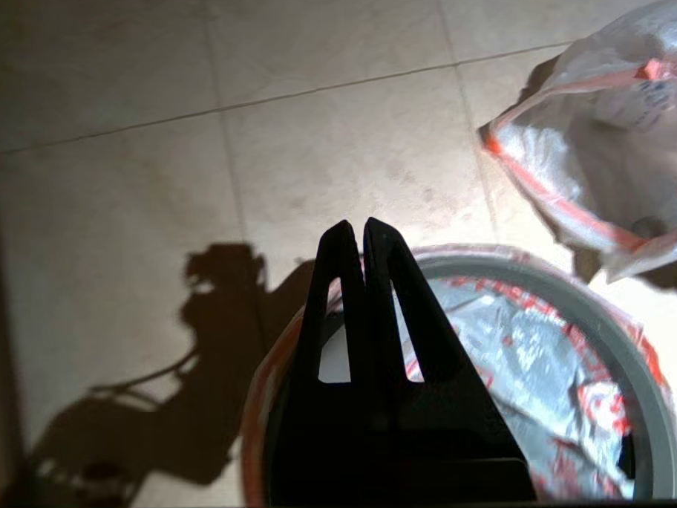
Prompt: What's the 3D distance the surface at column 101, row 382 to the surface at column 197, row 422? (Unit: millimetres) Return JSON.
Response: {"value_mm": 129}

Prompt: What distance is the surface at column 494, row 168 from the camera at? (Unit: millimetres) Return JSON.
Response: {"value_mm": 594}

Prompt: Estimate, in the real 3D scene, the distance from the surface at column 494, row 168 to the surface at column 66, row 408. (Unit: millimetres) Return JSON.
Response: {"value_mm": 597}

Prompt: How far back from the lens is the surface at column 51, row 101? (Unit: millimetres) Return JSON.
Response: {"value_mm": 617}

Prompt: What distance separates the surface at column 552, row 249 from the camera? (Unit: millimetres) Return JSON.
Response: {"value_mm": 611}

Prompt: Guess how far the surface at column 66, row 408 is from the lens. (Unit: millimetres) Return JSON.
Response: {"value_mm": 571}

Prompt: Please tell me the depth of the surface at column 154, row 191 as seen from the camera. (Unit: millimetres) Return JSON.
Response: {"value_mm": 598}

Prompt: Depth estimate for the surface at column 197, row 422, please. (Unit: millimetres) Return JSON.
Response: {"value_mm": 569}

